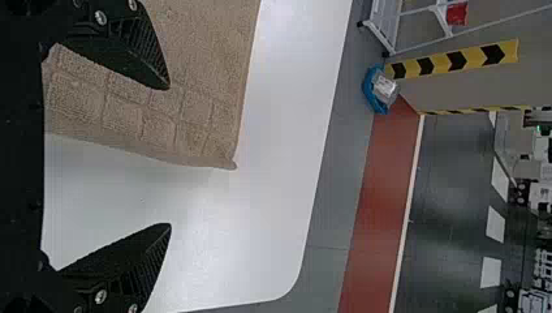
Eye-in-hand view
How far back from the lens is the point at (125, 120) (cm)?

About 21.1 centimeters.

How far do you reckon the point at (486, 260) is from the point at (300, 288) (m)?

About 5.271 meters.

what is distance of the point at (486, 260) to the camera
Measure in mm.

About 5162 millimeters.

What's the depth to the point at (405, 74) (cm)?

About 205.6 centimeters.

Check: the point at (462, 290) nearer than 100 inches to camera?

No.

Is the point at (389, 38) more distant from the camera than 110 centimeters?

Yes.

